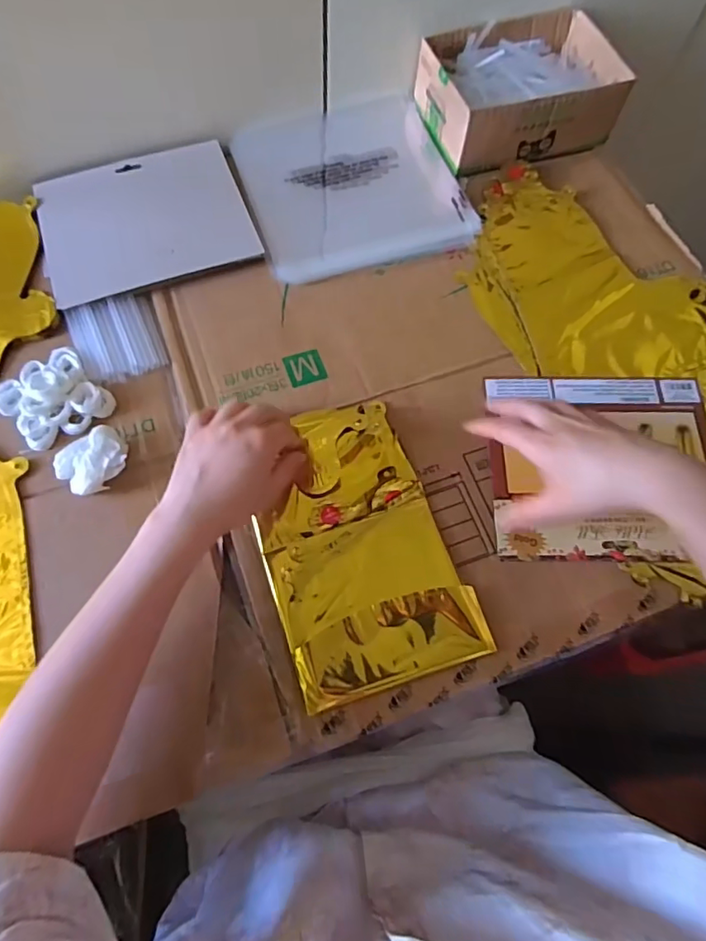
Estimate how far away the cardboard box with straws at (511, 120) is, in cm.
57.3
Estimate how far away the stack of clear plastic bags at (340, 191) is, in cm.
56.9
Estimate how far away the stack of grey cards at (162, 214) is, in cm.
52.8
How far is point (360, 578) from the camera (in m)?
0.42
